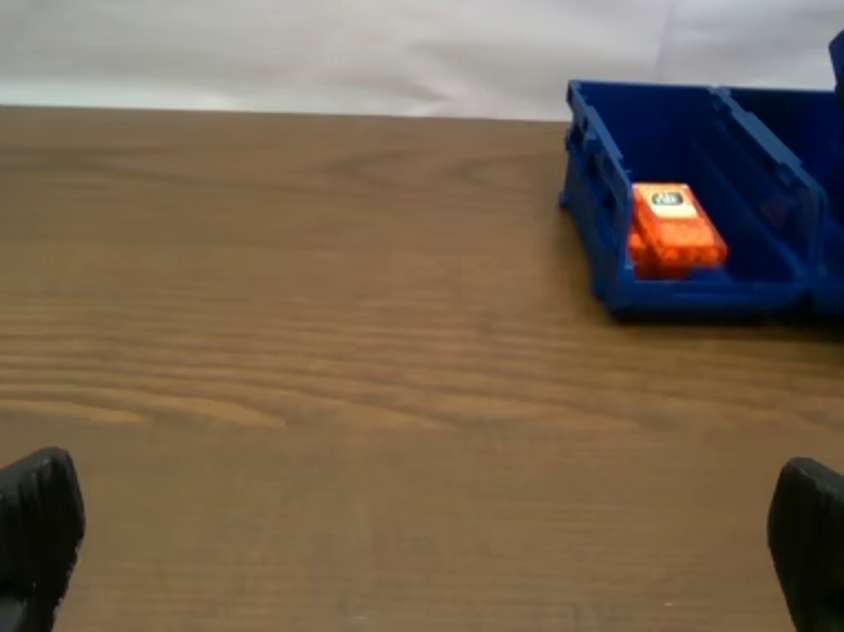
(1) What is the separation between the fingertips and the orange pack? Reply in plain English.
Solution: From the end effector fingertips to the orange pack it is 31.9 cm.
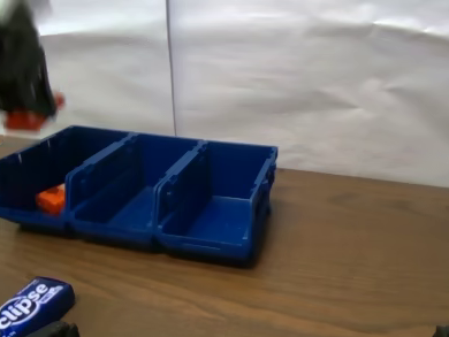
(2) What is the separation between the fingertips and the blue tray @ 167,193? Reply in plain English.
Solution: From the end effector fingertips to the blue tray @ 167,193 it is 29.8 cm.
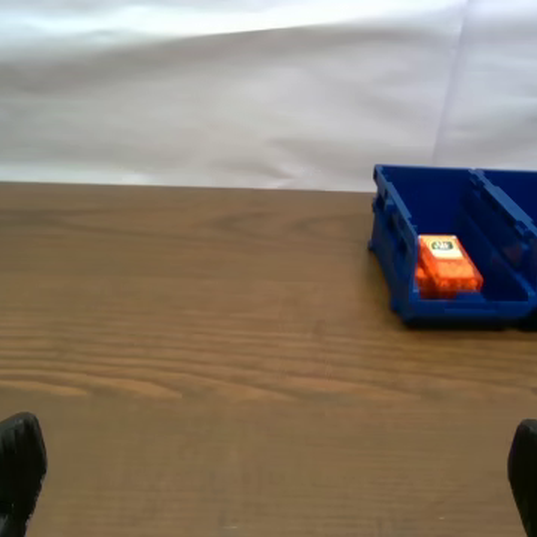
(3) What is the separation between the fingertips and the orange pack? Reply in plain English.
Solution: From the end effector fingertips to the orange pack it is 31.5 cm.
